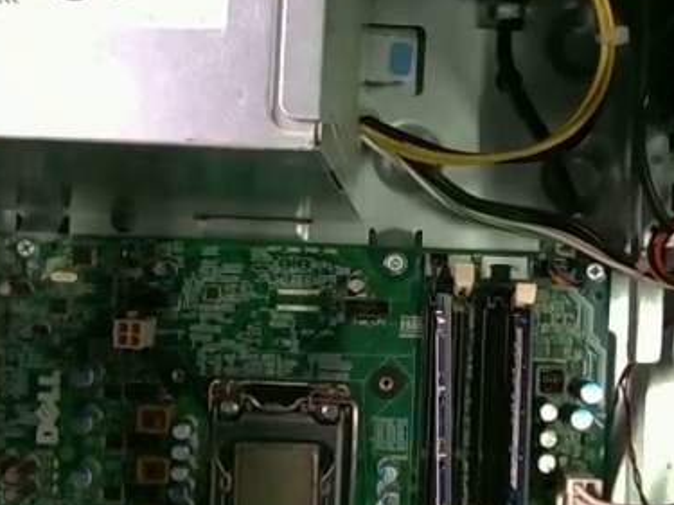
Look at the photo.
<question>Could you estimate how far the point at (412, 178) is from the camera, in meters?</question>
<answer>0.269 m.</answer>
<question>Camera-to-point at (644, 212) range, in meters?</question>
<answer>0.258 m.</answer>
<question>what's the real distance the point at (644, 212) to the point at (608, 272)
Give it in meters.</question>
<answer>0.028 m.</answer>
